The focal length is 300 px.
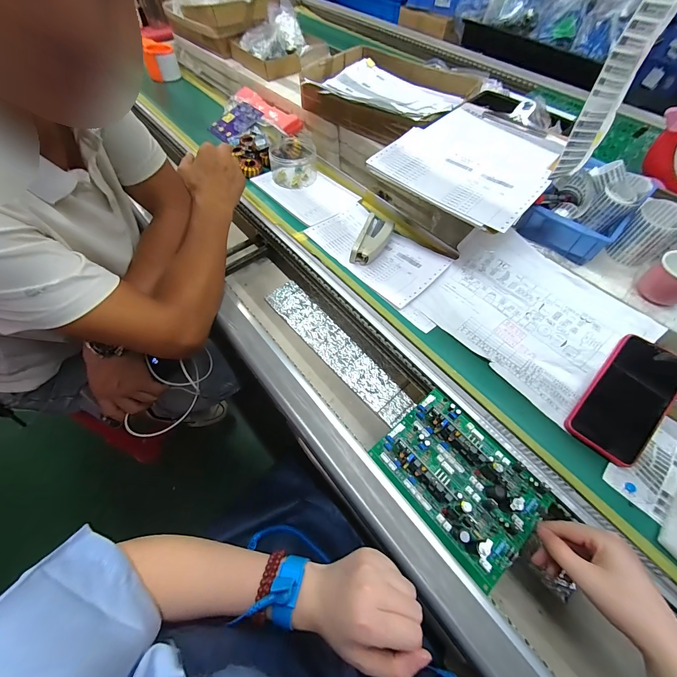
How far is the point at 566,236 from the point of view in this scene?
466 mm

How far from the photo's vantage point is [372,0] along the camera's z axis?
1745 mm

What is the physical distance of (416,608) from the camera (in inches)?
9.65

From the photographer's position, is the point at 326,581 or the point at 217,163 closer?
the point at 326,581

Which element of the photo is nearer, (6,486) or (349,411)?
(349,411)

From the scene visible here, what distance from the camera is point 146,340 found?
37.5 centimetres

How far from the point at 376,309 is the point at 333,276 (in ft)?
0.32

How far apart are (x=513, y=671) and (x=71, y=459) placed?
141.9 centimetres

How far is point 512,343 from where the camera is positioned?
442 millimetres

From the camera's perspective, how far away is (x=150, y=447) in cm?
101.6

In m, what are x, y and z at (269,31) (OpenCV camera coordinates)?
(-0.193, -0.864, 0.836)

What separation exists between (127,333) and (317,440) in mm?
264

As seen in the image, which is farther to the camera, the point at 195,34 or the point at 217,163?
the point at 195,34

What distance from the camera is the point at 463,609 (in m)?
0.29

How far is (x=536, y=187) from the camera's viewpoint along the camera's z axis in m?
0.43

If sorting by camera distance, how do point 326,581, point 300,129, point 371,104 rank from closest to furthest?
1. point 326,581
2. point 371,104
3. point 300,129

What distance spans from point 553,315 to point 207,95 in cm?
112.9

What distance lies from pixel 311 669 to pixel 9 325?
1.527 ft

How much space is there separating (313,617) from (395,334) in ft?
1.09

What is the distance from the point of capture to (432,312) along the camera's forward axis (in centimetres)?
47.1

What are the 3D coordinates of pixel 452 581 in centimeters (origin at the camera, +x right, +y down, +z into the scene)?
(11.5, 24.3, 29.8)

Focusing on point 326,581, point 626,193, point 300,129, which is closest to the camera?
point 326,581

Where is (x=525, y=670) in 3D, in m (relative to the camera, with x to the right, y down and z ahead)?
(0.170, 0.301, 0.269)
